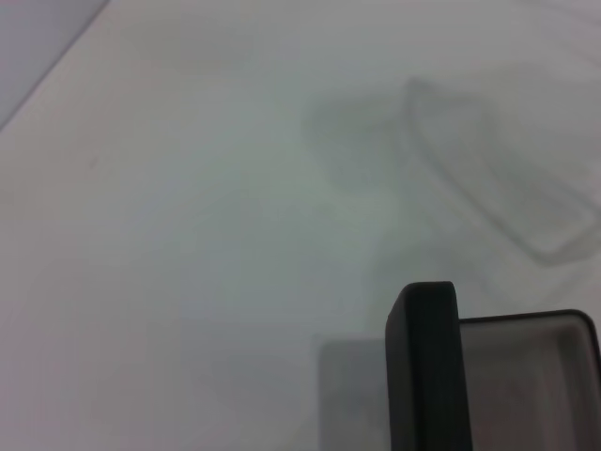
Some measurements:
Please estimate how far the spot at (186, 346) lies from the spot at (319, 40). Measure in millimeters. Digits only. 218
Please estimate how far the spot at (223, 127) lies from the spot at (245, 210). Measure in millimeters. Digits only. 63
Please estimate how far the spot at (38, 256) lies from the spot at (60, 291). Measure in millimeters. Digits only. 30
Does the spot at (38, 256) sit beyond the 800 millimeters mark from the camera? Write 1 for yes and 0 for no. 0
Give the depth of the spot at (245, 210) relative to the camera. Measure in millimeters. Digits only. 348
